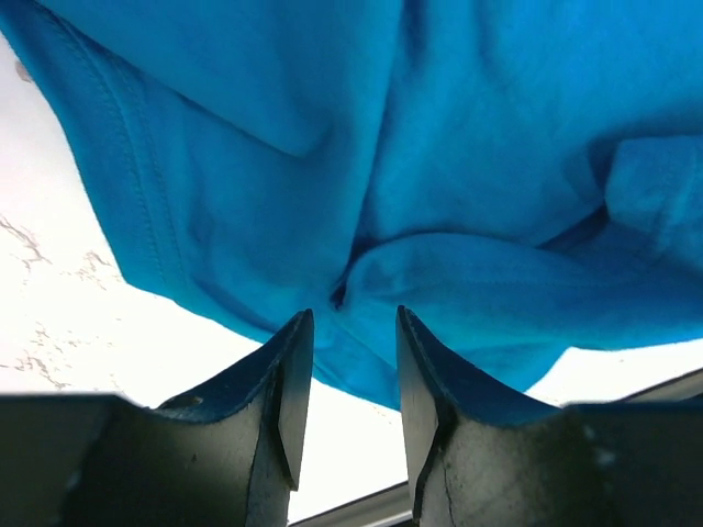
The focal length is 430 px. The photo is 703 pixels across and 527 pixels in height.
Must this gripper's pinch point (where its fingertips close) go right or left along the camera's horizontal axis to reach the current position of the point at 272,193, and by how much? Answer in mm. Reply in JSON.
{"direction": "left", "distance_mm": 27}

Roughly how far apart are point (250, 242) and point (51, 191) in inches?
2.76

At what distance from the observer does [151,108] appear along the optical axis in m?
0.125

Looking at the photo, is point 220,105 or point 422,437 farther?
point 220,105

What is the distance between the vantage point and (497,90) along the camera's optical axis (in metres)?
0.128

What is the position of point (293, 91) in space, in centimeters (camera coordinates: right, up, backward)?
(-1.8, 5.0, -12.3)

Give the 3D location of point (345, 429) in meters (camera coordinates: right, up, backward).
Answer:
(-0.007, -0.093, -0.243)

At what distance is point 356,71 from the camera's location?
109 mm

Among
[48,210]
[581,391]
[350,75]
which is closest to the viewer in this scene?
[350,75]

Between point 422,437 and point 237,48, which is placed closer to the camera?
point 422,437

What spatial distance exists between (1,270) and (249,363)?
13.8cm

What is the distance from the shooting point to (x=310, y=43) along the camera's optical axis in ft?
0.375

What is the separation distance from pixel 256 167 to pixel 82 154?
50mm

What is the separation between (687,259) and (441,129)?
0.083 m

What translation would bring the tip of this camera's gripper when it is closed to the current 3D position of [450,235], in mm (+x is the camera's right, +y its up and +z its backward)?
(34, 29, -1)

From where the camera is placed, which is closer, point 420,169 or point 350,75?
point 350,75

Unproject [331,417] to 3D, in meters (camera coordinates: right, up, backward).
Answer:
(-0.015, -0.084, -0.236)

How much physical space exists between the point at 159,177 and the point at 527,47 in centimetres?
11.8

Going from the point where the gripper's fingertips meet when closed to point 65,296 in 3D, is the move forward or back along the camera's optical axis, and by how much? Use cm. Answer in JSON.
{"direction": "forward", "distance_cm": 2.7}

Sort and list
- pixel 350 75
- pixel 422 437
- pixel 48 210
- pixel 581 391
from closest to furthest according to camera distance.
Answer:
pixel 422 437 → pixel 350 75 → pixel 48 210 → pixel 581 391

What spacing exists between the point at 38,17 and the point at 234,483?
0.118 meters

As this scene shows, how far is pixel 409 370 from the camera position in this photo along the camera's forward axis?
10.2 centimetres

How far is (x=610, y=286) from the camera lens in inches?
5.48

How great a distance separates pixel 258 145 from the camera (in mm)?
136

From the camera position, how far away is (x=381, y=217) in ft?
0.490

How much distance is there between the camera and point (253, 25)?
0.377 ft

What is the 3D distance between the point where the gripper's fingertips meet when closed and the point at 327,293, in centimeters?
1.7
